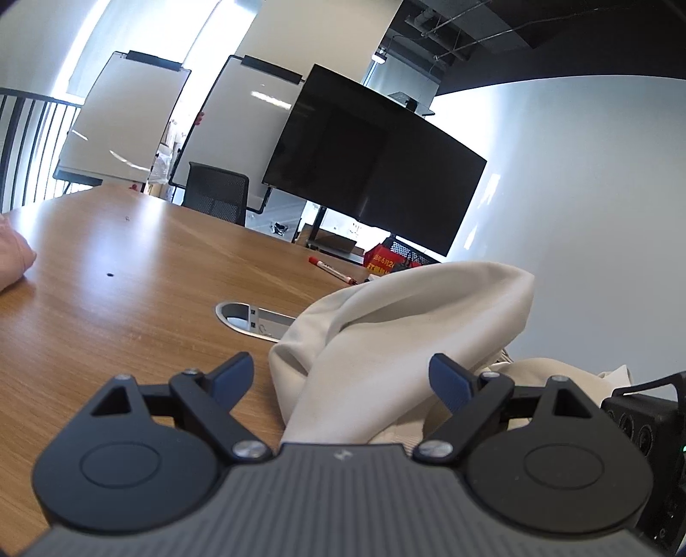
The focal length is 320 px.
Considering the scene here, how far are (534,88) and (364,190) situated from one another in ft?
5.50

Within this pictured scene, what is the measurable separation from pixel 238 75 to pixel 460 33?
8.035ft

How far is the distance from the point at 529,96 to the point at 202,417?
2.65m

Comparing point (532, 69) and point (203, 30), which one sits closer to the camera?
point (532, 69)

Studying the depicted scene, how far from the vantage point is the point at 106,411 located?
2.46 inches

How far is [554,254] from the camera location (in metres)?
1.44

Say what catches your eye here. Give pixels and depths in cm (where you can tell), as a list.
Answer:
- wooden table (129,279): 33.7 cm
- cream sweatshirt (407,317)
- metal cable port (249,319)
- red marker (330,269): 77.9 cm
- black screen (373,163): 152.0 cm
- chair (217,199): 129.2 cm

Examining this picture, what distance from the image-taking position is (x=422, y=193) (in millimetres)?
1637

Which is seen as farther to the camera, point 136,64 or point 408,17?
point 408,17

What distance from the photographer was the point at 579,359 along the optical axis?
1.15 meters

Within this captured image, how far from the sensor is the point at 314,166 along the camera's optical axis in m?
1.46

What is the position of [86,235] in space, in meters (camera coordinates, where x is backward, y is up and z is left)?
(-0.377, 0.070, 0.407)

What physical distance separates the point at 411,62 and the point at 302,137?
2518 mm

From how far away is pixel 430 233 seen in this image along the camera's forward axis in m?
1.73

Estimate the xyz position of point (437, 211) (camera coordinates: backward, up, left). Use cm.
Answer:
(-169.6, 38.4, -52.1)

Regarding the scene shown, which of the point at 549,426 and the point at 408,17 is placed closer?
the point at 549,426

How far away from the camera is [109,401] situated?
65 millimetres

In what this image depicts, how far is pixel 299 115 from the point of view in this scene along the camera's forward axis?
53.26 inches
